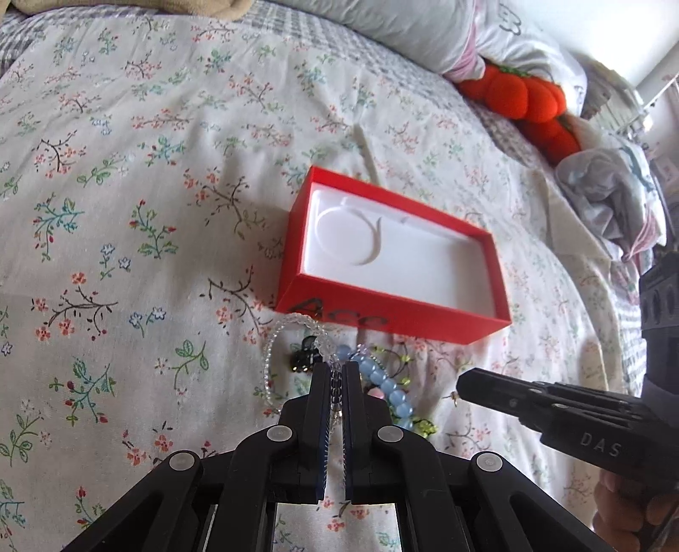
The estimated distance from the surface at column 556, row 491 to the orange plush toy at column 522, row 98 is 86.9 cm.
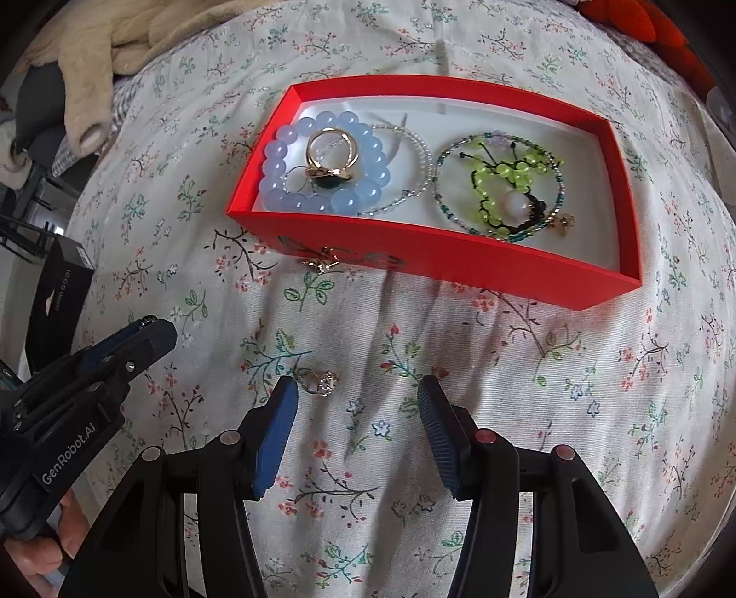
The estimated distance from the red box at column 442, row 258 to the surface at column 278, row 145 is 9.8 cm.
